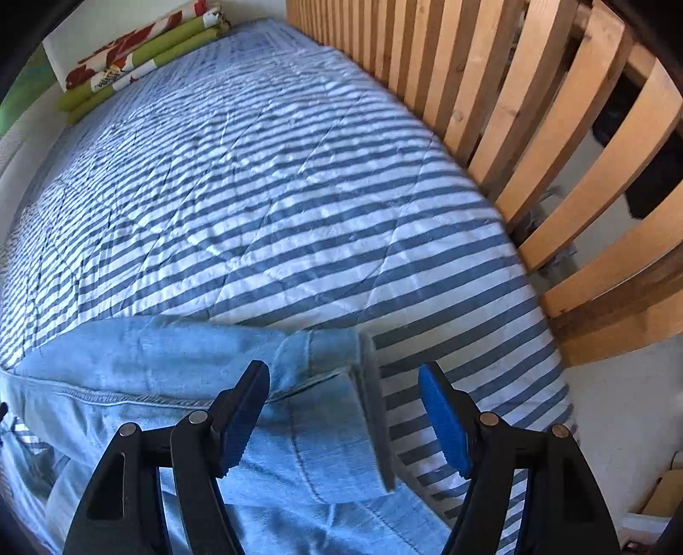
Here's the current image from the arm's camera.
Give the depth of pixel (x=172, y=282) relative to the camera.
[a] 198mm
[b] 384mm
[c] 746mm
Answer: a
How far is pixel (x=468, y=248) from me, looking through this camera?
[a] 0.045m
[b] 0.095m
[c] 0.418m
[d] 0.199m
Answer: d
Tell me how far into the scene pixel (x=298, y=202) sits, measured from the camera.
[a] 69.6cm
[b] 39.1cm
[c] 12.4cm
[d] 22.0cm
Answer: d
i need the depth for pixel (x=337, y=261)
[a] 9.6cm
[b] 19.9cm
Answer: b
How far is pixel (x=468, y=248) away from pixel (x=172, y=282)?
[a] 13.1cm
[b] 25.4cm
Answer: b
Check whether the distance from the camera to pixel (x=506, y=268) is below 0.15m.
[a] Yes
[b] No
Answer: b
